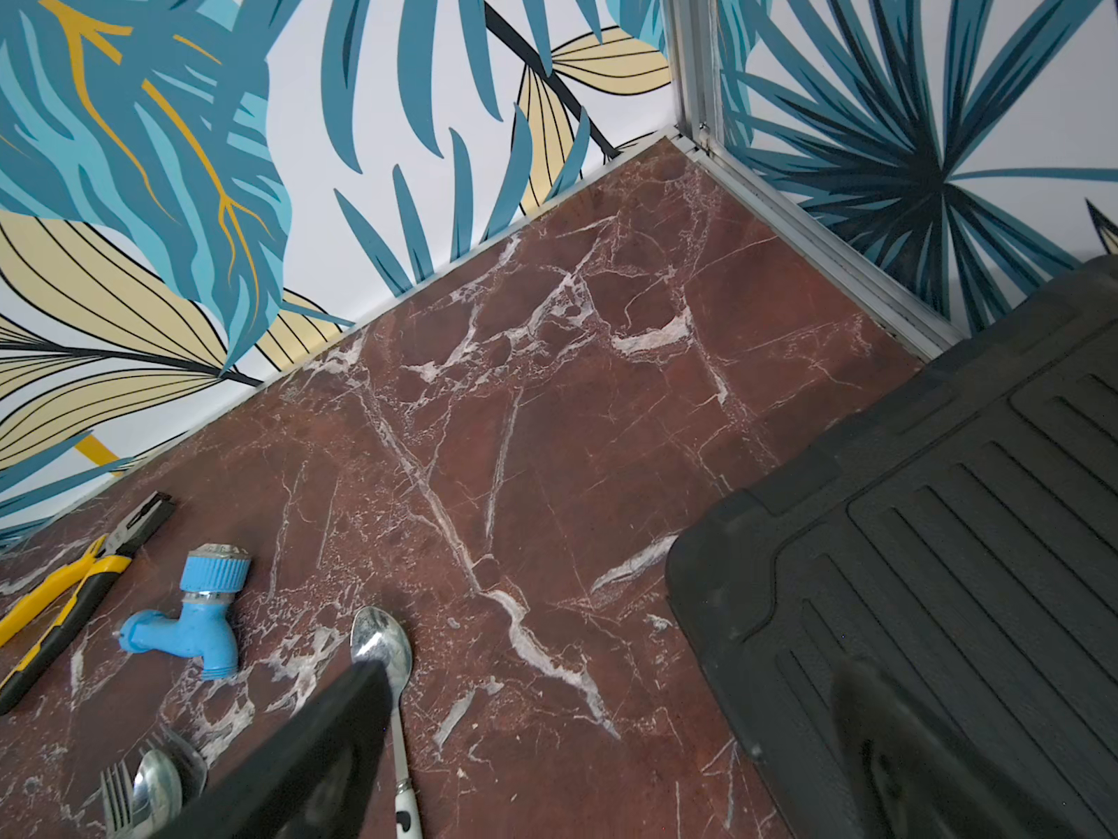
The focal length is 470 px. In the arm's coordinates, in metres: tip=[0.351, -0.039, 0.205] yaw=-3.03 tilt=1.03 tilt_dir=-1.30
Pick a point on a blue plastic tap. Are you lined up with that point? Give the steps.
Blue plastic tap: pixel (195, 636)
Going straight down, the gripper lands at: (704, 708)
Gap right in the picture ~ -0.343 m
Gap up in the picture ~ 0.039 m
Picture right, in the arm's axes = (cos(yaw), sin(yaw)) = (cos(-3.03), sin(-3.03)) = (-0.994, -0.111)
Picture up, in the arm's axes = (-sin(yaw), cos(yaw)) = (0.111, -0.994)
Move = gap right * picture right + gap up * picture up = -0.343 * (-0.994, -0.111) + 0.039 * (0.111, -0.994) = (0.345, -0.001) m
New position = tip + move = (0.351, -0.039) + (0.345, -0.001) = (0.696, -0.040) m
Length of the move = sqrt(0.345**2 + (-0.001)**2) = 0.345 m
Lined up (within 0.02 m)? 0.345 >= 0.02, so no
